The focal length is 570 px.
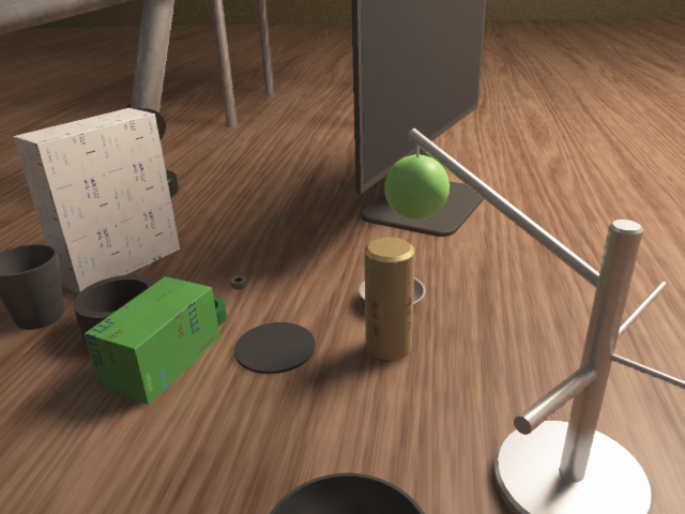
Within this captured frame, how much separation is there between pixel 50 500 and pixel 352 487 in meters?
0.264

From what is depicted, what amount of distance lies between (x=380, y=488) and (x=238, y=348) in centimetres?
27.6

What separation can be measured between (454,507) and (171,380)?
0.324m

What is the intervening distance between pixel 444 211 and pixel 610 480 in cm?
57.1

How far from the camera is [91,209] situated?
0.771 metres

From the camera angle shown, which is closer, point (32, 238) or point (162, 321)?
point (162, 321)

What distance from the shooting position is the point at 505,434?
54.6cm

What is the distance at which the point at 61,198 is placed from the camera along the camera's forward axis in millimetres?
734

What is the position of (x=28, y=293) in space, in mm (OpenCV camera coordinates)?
(-381, 45, 696)

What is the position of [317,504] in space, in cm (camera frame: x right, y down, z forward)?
(-2.0, 19.7, 45.6)

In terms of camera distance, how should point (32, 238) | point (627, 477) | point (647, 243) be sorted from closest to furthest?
point (627, 477) < point (647, 243) < point (32, 238)

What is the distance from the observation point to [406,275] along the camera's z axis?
59.7 centimetres

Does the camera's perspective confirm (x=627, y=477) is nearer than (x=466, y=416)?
Yes

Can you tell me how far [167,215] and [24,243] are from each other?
10.77 inches

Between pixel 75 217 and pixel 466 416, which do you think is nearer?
pixel 466 416

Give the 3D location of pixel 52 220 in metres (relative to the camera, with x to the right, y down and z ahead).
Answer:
(-0.380, -0.048, 0.753)

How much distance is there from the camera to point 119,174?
79.0 cm

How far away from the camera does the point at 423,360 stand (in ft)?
2.125

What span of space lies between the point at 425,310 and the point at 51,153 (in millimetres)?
506

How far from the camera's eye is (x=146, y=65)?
1.008 meters

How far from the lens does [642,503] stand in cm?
45.8

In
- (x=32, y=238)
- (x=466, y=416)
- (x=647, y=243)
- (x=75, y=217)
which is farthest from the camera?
(x=32, y=238)

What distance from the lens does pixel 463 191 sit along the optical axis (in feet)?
3.483
